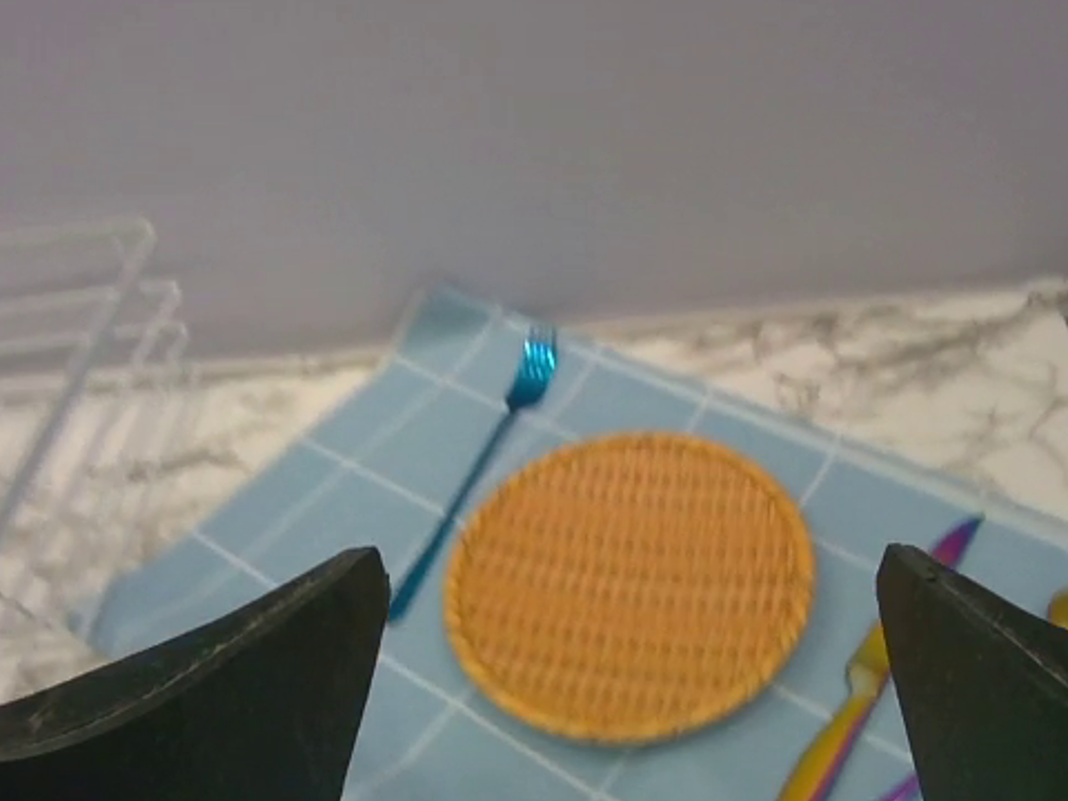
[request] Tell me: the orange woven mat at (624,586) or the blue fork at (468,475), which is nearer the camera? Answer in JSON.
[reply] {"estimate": "orange woven mat"}
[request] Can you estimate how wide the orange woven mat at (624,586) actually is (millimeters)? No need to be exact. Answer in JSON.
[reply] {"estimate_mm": 177}
